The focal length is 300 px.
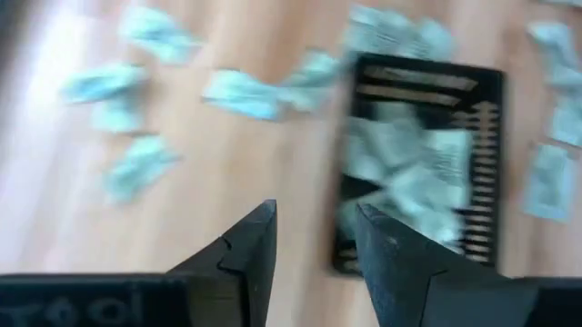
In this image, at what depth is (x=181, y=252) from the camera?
24.3 centimetres

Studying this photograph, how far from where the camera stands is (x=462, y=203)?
22.1 centimetres

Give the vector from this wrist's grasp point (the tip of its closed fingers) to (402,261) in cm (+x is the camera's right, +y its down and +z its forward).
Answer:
(1.8, 0.6, -3.3)

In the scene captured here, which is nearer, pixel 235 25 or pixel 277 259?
pixel 277 259

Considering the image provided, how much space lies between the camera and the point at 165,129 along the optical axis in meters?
0.26

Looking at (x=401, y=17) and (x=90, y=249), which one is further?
(x=401, y=17)

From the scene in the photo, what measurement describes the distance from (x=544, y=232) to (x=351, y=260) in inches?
6.76

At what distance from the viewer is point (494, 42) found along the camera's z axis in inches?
10.36

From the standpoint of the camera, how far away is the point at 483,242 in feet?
0.66

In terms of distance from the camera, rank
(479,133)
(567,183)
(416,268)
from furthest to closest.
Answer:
(567,183)
(479,133)
(416,268)

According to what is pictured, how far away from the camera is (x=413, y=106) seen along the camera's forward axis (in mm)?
251

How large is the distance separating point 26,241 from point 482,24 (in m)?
0.44

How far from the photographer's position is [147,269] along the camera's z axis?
241mm

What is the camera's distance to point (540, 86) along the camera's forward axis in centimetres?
25.6

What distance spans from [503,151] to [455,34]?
0.412ft

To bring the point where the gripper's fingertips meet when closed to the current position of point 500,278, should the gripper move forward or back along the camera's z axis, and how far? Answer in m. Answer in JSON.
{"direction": "back", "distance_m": 0.055}

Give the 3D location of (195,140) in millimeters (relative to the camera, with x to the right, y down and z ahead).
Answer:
(-84, -22, 256)

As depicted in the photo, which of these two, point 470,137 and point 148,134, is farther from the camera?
point 148,134

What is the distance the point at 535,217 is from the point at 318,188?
7.11 inches

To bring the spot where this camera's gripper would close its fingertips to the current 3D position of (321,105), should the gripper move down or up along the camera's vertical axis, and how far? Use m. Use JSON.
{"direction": "up", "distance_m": 0.072}

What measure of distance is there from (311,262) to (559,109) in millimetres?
251

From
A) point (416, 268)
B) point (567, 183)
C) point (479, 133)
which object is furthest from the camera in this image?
point (567, 183)

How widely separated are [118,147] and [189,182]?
0.07m

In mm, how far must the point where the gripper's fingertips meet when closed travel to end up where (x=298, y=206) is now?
138

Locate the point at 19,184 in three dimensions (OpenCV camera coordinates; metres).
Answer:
(-0.237, 0.016, 0.252)

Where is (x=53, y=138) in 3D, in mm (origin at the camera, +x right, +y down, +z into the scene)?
(-212, -24, 258)

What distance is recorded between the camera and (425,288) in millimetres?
66
